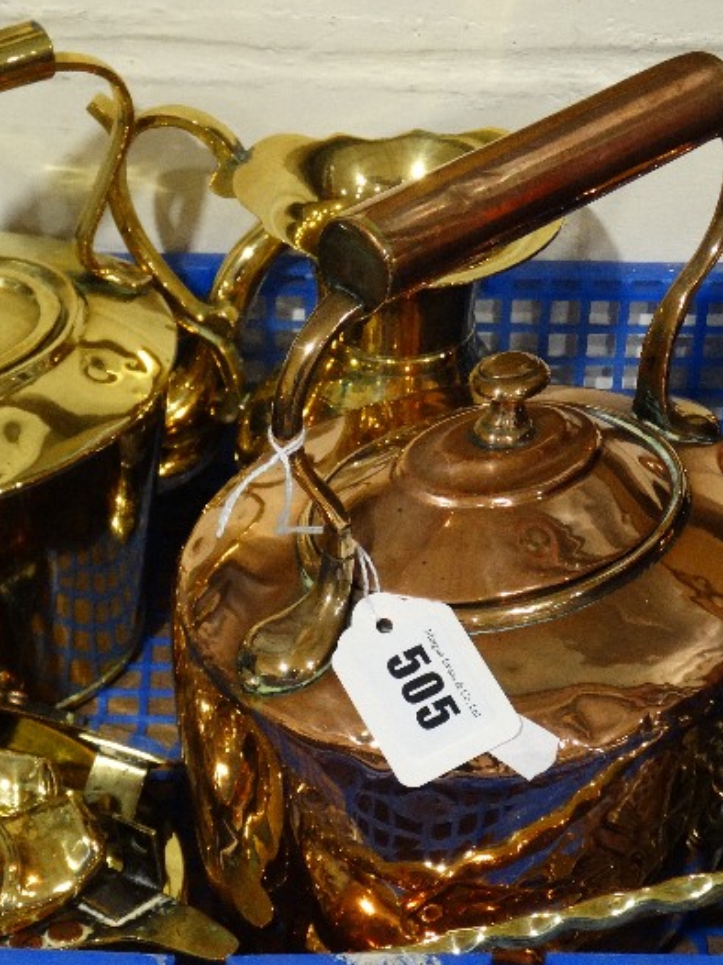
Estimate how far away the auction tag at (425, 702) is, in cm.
74.5
